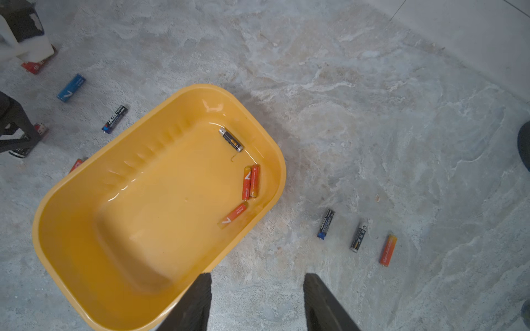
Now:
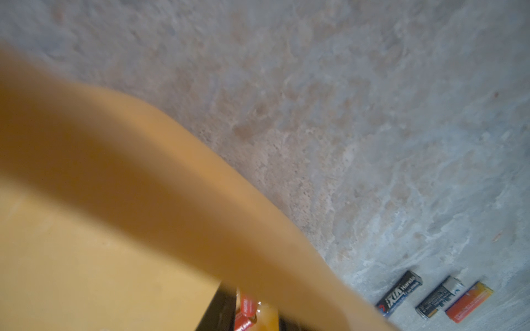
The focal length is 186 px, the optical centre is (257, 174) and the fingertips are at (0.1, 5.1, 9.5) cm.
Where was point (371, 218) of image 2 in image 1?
[295, 171]
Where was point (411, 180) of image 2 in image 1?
[308, 157]
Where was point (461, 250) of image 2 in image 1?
[357, 202]
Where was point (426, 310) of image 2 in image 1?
[356, 246]
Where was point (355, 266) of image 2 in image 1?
[295, 198]
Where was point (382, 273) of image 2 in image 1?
[313, 207]
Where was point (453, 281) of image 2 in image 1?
[364, 224]
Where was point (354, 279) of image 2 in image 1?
[297, 207]
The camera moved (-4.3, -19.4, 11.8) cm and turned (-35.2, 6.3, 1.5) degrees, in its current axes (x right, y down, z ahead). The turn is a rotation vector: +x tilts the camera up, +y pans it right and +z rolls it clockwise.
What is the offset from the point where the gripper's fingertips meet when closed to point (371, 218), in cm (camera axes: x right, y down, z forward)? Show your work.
Match in image 1: (295, 171)
Lens distortion: small
Without the rotation = (295, 171) rotated by (35.2, -6.3, -1.5) degrees = (278, 38)
Disparity in y = 38 − 218 = -180 px
Pixels from centre = 38 − 174 = -136 px
Depth = (focal length × move down − pixels from centre × move ahead) / disparity = (186 × (-19.4) − (-136) × 11.8) / (-180) = (-3608.4 − (-1604.8)) / (-180) = -2003.6 / (-180) = 11.1 cm
Right of the camera ≈ 6.8 cm
Down from the camera ≈ 2.5 cm
From the fingertips = (right, down, depth) − fingertips = (6.8, 2.5, 11.1) − (0.1, 5.1, 9.5) = (6.7, -2.6, 1.6) cm
Is that point where the fingertips would close? no
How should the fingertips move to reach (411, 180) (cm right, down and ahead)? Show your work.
Match in image 1: (308, 157)
Lens distortion: small
Without the rotation = (308, 157) rotated by (35.2, -6.3, -1.5) degrees = (296, 17)
Disparity in y = 17 − 180 = -163 px
Pixels from centre = 17 − 174 = -157 px
Depth = (focal length × move down − pixels from centre × move ahead) / disparity = (186 × (-19.4) − (-157) × 11.8) / (-163) = (-3608.4 − (-1852.6)) / (-163) = -1755.8 / (-163) = 10.8 cm
Right of the camera = (x − centre x) × depth / focal length = (411 − 257) × 10.8 / 186 = 8.9 cm
Down from the camera = (y − centre y) × depth / focal length = (180 − 174) × 10.8 / 186 = 0.3 cm
From the fingertips = (right, down, depth) − fingertips = (8.9, 0.3, 10.8) − (0.1, 5.1, 9.5) = (8.8, -4.8, 1.3) cm
Is that point where the fingertips would close? no
